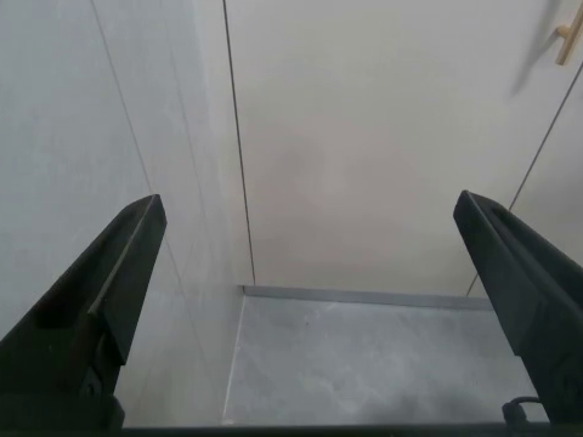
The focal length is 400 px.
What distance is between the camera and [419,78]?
44.2 cm

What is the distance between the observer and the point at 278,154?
51.9 cm

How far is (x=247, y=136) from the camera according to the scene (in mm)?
500

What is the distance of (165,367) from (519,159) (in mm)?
491

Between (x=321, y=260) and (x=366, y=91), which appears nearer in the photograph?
(x=366, y=91)

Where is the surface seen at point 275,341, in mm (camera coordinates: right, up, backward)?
(-33, -241, -769)

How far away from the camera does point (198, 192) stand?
0.44 metres

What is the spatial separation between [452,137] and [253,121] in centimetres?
24.8

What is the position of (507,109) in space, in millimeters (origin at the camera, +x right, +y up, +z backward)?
(252, 127, -468)

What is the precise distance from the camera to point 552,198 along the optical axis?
22.53 inches

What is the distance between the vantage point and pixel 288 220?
0.60 meters

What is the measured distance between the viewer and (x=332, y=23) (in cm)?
40.3

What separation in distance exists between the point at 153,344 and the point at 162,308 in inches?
1.19

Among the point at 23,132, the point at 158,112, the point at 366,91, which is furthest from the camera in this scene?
the point at 366,91

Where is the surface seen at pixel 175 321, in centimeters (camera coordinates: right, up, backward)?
(-11.4, -10.0, -38.3)

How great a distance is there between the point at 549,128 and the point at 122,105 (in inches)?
19.02

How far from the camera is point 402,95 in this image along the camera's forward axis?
45.7 centimetres

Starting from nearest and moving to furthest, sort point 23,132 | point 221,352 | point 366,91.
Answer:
point 23,132 → point 366,91 → point 221,352

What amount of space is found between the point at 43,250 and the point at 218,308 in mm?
405

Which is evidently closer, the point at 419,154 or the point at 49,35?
the point at 49,35

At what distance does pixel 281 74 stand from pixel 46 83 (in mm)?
296

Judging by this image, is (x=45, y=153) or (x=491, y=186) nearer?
(x=45, y=153)

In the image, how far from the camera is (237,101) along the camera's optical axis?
0.47m
